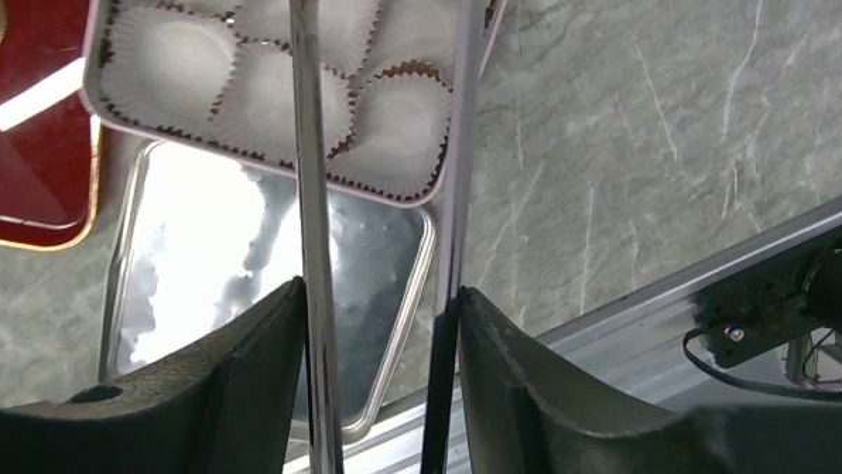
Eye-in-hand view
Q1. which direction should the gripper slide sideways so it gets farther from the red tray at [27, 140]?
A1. right

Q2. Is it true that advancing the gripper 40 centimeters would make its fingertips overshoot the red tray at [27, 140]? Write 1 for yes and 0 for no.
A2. 1

